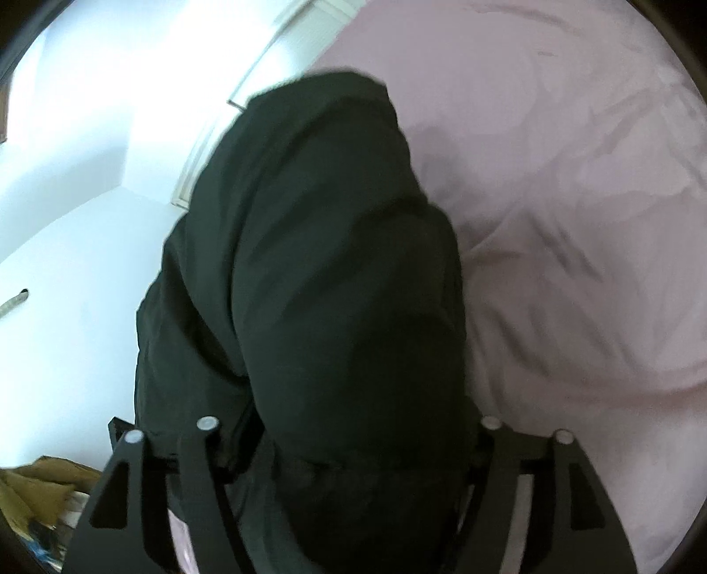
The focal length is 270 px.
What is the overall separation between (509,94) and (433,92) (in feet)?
0.26

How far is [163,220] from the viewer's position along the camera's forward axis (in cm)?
127.5

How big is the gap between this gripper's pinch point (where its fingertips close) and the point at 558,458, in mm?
98

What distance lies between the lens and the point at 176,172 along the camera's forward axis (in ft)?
3.99

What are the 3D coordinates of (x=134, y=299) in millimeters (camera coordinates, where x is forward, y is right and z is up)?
(1037, -1089, -7)

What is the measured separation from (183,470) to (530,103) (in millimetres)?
238

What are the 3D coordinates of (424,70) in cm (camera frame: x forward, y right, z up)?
(19.8, 7.4, 23.3)

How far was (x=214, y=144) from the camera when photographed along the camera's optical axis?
3.784ft

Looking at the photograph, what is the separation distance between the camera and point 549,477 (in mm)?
46

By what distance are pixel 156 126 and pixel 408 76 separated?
4.711 ft

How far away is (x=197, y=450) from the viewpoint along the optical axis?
2.28 inches

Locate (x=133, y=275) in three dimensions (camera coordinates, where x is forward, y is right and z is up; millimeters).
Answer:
(1062, -1131, 115)

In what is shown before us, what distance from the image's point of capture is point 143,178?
3.784 feet

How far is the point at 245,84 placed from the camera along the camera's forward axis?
3.042 feet

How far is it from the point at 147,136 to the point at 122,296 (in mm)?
857

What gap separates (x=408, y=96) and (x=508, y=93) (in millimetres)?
115

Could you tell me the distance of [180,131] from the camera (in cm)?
101.0

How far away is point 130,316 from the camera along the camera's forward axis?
39.00 inches
